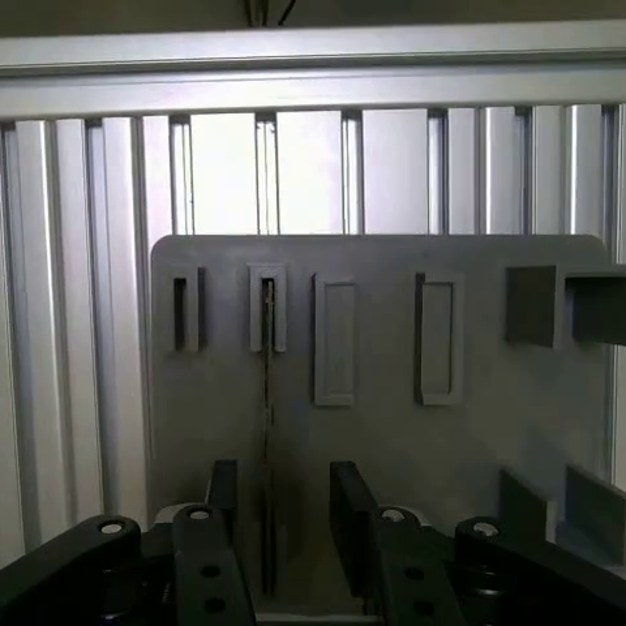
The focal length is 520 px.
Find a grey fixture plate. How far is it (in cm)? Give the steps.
Pixel: (431, 424)
Edges: (150, 423), (605, 423)
Apparent size = 605 - 150 = 455 px
True size ≈ 21.2 cm
Distance = focal length · true size / apparent size = 520 · 21.2 / 455 = 24.2 cm
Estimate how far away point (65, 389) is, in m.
0.243
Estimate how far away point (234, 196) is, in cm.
23.7
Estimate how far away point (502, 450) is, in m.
0.235
